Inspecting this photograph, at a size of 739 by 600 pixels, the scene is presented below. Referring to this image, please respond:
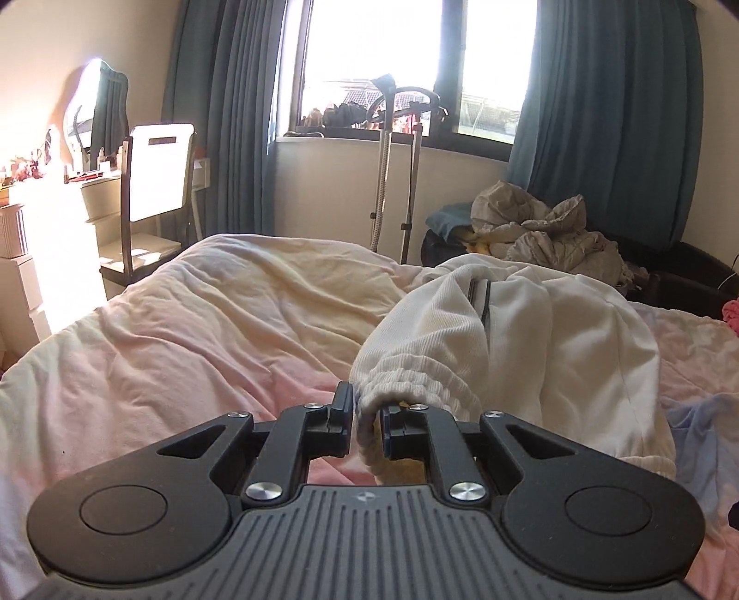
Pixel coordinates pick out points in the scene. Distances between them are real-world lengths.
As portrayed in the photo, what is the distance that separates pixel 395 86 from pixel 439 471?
4.512 feet

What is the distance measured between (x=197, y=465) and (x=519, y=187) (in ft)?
5.44

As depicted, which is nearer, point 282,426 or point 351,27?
point 282,426

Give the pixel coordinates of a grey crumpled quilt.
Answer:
[545, 230]

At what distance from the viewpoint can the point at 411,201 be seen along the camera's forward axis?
4.225ft

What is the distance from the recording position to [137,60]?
1105 mm

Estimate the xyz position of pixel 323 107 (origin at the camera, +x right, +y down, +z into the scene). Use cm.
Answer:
(-23.0, -111.5, 167.6)

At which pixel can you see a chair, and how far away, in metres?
(153, 184), 1.020 metres

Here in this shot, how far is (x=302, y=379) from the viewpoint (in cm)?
31.4

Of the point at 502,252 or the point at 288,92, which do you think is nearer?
the point at 502,252

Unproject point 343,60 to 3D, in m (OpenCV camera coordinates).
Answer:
(-0.116, -1.354, 1.530)

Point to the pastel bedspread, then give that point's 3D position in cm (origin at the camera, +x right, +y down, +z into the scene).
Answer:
(184, 333), at (-18.1, 2.4, 31.4)

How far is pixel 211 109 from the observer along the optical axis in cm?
145.2

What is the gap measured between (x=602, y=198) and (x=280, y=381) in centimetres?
177.8

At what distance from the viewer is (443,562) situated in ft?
0.14

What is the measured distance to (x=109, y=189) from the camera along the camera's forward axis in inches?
35.37

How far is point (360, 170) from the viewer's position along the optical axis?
5.215 feet

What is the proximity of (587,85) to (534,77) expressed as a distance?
30.2 centimetres

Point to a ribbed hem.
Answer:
(420, 380)

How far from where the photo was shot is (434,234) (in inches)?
56.89

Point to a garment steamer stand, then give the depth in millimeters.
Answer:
(383, 177), 1263 millimeters

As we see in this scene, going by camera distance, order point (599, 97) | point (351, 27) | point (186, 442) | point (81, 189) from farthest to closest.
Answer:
point (351, 27)
point (599, 97)
point (81, 189)
point (186, 442)
